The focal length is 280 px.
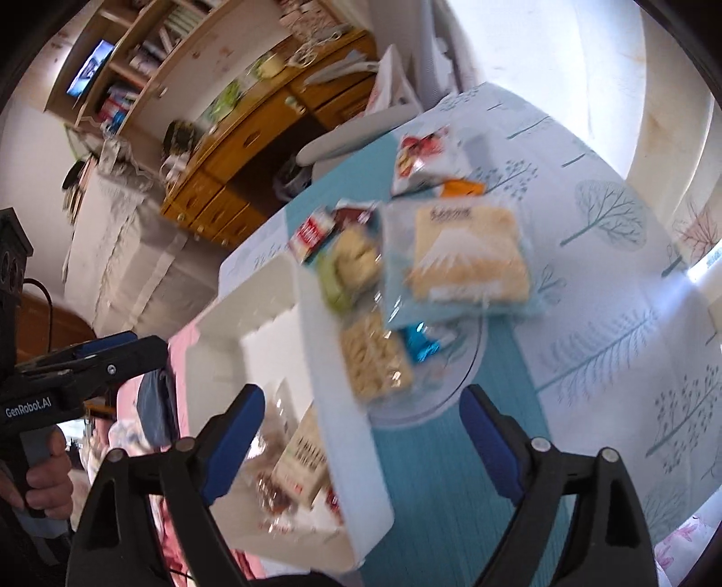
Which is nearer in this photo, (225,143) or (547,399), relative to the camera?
(547,399)

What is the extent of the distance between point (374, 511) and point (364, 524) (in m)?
0.023

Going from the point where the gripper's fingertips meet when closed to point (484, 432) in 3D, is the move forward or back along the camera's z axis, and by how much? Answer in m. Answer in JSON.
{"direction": "back", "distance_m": 0.043}

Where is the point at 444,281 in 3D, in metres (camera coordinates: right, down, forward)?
(0.069, -0.025, 0.225)

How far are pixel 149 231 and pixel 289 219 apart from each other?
3.734 ft

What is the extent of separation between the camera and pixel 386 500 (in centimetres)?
22.4

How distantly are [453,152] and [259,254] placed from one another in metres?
0.361

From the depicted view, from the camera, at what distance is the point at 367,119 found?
1.319 ft

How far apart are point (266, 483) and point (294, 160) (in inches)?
61.31

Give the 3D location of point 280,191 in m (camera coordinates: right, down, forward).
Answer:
(-0.445, -0.651, 1.353)

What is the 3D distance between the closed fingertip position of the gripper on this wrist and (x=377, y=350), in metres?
0.130

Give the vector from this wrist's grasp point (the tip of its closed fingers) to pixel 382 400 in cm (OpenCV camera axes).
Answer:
(2.0, 5.4, 14.2)

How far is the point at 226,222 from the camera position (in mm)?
1196

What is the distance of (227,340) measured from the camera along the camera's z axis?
41.2 centimetres

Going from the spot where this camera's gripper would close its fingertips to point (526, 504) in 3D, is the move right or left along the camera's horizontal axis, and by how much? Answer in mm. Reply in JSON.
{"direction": "right", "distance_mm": 40}

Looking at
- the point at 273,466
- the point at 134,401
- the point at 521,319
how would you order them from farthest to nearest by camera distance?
the point at 134,401 → the point at 273,466 → the point at 521,319

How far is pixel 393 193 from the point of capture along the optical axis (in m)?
0.325

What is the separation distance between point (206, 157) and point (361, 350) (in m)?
1.092

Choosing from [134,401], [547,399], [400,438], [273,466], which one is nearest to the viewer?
[547,399]

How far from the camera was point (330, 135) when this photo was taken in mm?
425

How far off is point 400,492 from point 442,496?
0.140 ft

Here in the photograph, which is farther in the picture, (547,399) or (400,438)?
(400,438)

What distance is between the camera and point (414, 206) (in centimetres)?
26.1

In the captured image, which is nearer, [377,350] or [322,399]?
[322,399]

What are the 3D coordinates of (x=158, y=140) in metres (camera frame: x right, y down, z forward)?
(-1.164, -0.979, 1.024)

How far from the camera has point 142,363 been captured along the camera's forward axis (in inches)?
4.40

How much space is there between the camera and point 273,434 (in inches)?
11.62
